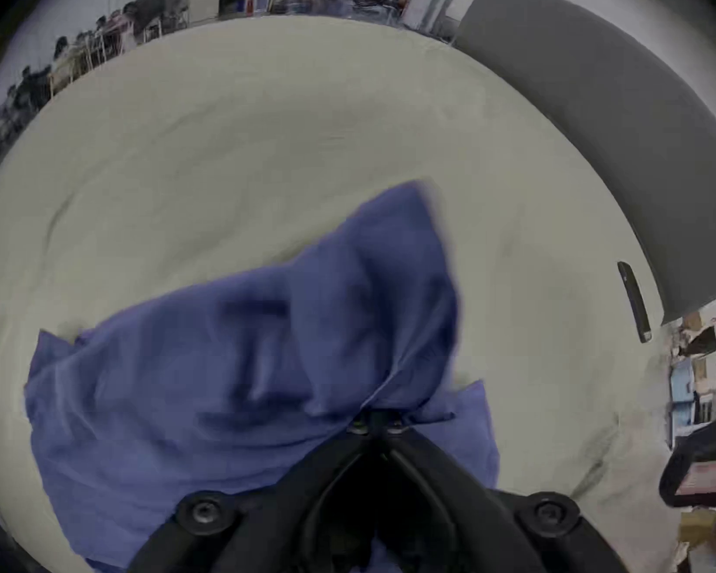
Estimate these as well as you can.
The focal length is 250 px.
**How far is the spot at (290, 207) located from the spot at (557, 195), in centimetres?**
37.5

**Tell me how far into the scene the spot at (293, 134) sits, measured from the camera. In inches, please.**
8.6

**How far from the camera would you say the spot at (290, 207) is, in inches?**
7.6

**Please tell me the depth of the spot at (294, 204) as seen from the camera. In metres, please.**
0.195

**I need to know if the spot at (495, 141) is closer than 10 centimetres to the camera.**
No

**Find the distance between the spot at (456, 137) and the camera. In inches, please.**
10.4

